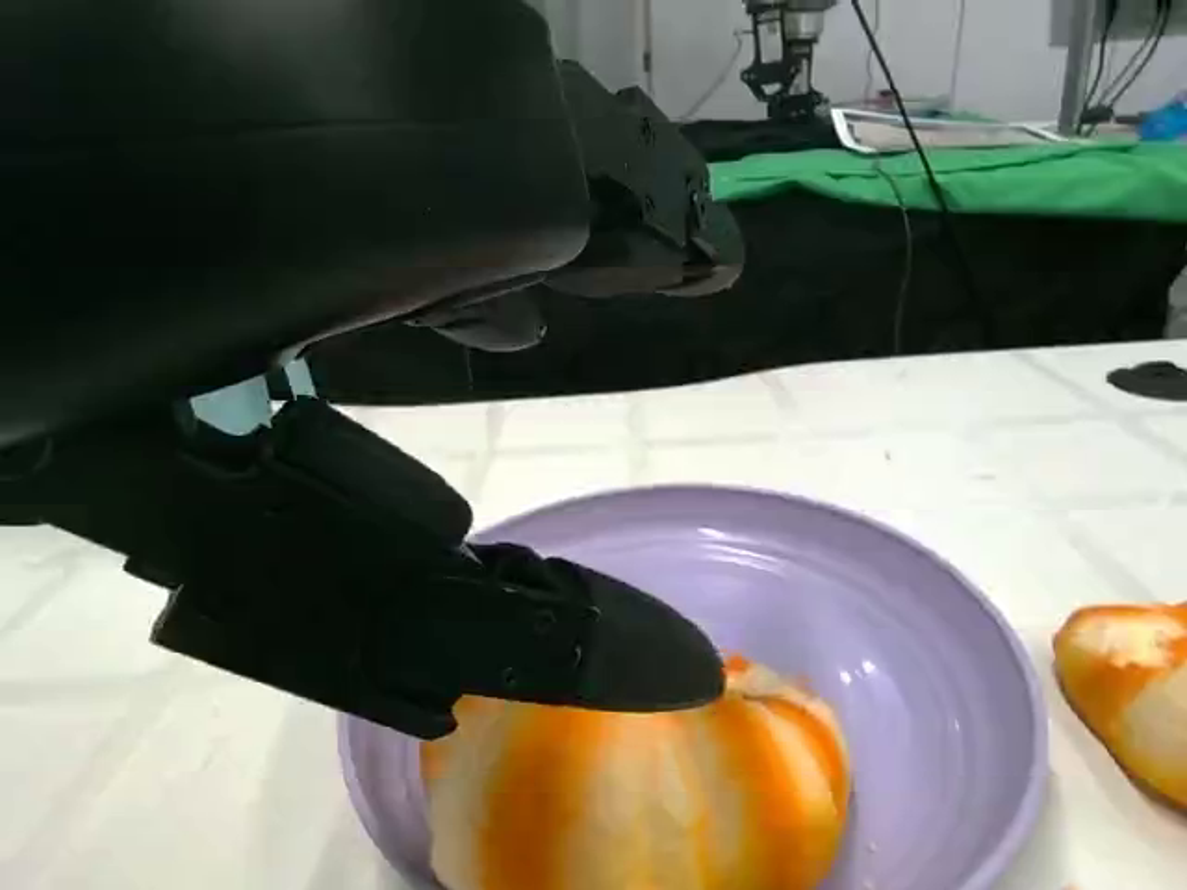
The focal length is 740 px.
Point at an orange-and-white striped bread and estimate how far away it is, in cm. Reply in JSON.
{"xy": [650, 800], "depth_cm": 14.4}
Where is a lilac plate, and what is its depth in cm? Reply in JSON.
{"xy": [891, 614], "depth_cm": 24.6}
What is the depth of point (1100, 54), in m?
1.127
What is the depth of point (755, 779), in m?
0.152
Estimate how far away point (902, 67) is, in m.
1.718
